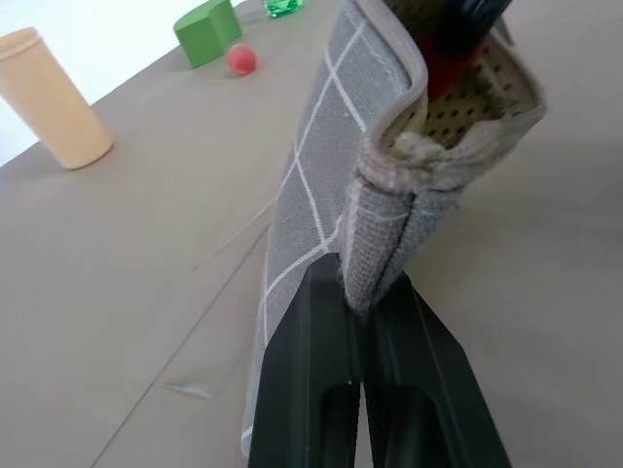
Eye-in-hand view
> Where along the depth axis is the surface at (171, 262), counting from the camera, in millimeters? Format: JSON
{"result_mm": 230}
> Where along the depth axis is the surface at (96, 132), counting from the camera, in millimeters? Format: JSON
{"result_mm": 378}
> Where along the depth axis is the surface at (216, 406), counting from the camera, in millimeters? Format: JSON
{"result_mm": 157}
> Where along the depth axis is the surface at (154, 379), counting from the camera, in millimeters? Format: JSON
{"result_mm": 175}
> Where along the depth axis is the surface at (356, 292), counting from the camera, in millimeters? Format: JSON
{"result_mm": 68}
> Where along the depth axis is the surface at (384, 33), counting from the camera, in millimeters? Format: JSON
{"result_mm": 88}
